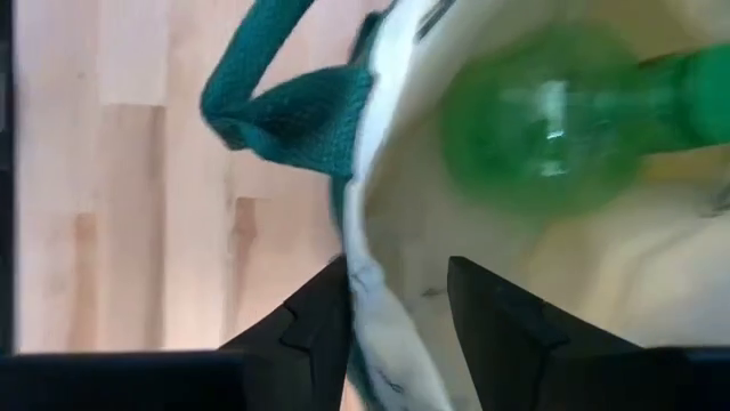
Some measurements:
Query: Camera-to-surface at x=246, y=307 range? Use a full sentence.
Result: Measured from the camera, the surface at x=246, y=307 is 23.8 cm away.
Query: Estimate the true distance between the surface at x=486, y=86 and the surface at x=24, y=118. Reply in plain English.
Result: Straight-line distance, the surface at x=486, y=86 to the surface at x=24, y=118: 29.0 cm.
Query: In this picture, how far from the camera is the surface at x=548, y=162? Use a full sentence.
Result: In this image, the depth of the surface at x=548, y=162 is roughly 22.4 cm.
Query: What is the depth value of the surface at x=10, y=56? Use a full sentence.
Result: In this image, the depth of the surface at x=10, y=56 is roughly 23.0 cm.
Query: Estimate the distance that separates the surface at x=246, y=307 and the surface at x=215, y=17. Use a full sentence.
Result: The real-world distance between the surface at x=246, y=307 and the surface at x=215, y=17 is approximately 18.6 cm.
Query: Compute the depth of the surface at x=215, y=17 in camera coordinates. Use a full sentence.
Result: Measured from the camera, the surface at x=215, y=17 is 23.2 cm away.
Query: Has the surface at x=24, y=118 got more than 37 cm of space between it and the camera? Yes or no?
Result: no
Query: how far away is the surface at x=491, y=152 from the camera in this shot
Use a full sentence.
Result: The camera is separated from the surface at x=491, y=152 by 22.3 cm.
